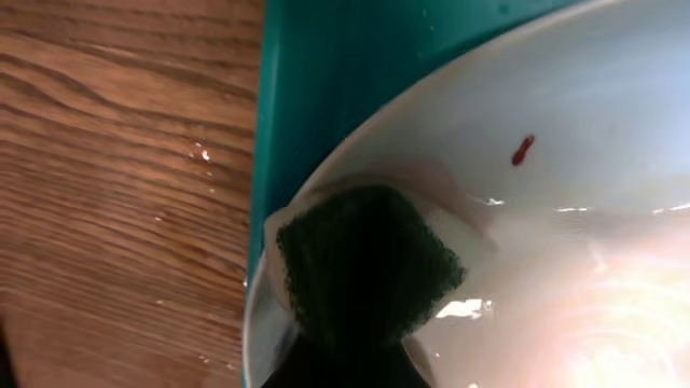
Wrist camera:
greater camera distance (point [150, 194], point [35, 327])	Point [35, 327]
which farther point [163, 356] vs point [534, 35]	Point [163, 356]
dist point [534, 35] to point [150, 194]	0.111 m
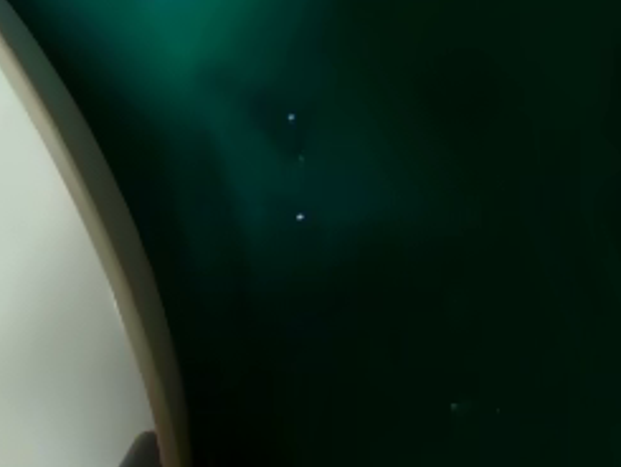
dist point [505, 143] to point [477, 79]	0.007 m
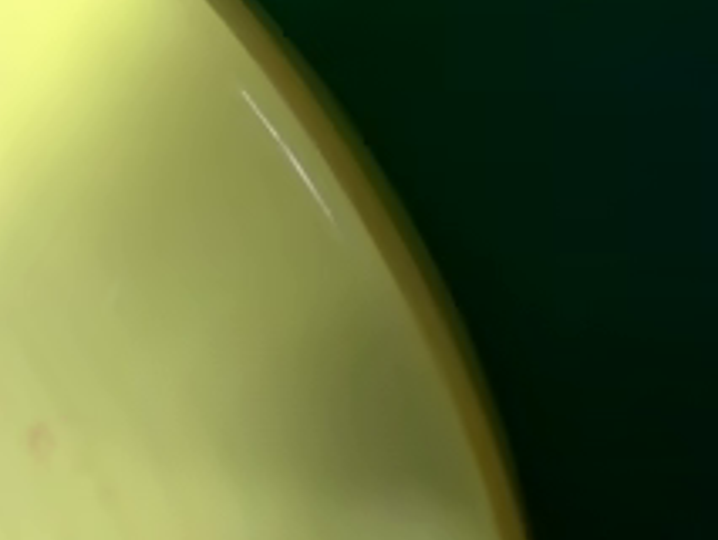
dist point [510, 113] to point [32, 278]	0.049 m
